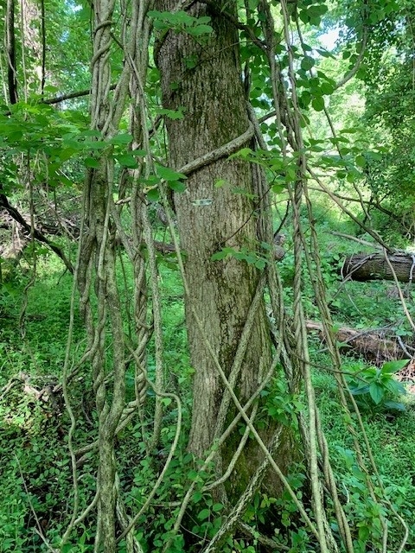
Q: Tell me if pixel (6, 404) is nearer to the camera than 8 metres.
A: yes
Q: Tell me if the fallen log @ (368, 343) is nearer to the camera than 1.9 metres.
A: no
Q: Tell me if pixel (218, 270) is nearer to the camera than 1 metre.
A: no
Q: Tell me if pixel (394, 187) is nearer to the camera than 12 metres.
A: yes
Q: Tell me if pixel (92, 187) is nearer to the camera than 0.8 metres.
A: no
